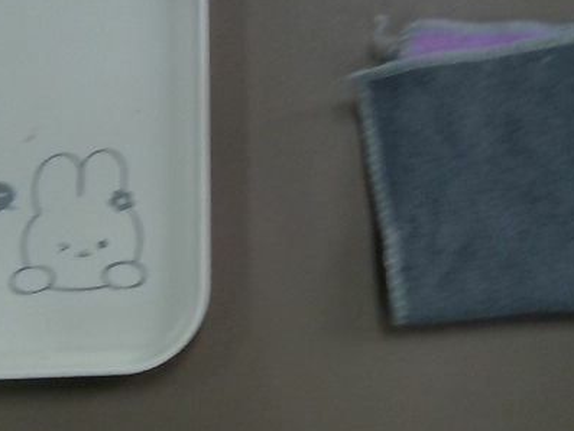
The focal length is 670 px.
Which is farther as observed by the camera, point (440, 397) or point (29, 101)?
point (29, 101)

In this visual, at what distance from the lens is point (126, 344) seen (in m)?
0.28

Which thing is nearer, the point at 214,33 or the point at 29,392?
the point at 29,392

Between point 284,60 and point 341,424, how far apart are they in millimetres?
161

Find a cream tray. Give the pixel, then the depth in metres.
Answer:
[0, 138], 0.301 metres

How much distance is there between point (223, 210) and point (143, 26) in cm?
9.5

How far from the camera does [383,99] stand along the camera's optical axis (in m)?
0.29

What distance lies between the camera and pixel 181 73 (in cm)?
30.4

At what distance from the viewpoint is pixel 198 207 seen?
0.955 feet

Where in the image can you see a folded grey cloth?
(527, 178)

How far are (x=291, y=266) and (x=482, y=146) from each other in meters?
0.09

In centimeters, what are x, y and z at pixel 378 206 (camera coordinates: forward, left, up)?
(28.8, -3.9, 0.4)

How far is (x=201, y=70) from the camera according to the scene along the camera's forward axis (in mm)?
301

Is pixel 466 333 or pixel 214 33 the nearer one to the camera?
pixel 466 333

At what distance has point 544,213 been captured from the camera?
0.28 metres

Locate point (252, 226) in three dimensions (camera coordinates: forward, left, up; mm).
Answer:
(291, 15, -5)

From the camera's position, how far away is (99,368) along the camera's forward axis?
0.27 meters

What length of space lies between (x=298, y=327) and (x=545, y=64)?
0.15 meters

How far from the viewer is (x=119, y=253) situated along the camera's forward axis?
0.946 ft
